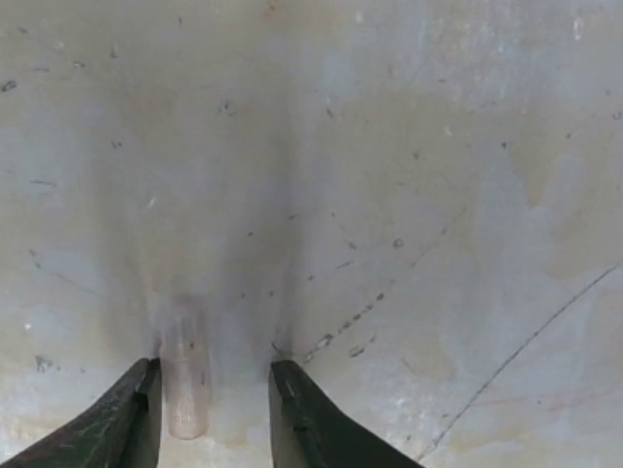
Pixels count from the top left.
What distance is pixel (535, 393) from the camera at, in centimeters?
15.4

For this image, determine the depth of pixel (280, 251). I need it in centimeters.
13.5

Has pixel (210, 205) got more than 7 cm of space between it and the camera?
Yes

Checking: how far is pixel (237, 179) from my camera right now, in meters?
0.128

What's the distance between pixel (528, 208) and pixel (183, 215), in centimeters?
6.9

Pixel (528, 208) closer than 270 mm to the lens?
Yes

